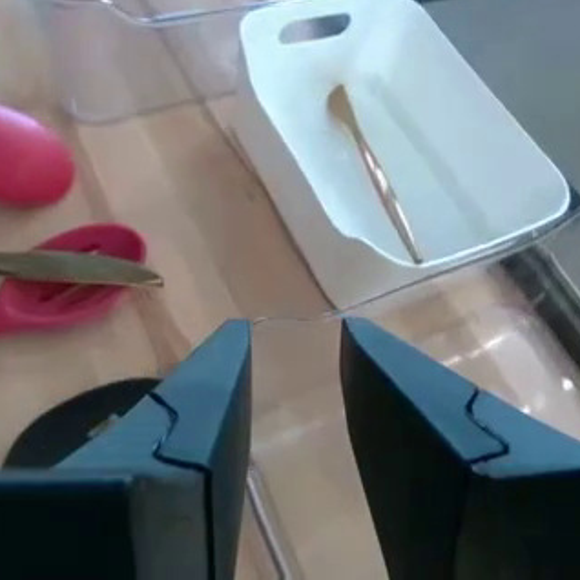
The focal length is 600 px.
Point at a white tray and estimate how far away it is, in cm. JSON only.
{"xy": [482, 190], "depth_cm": 39.2}
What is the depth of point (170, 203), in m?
0.38
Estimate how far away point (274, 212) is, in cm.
39.3
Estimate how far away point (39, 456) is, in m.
0.28
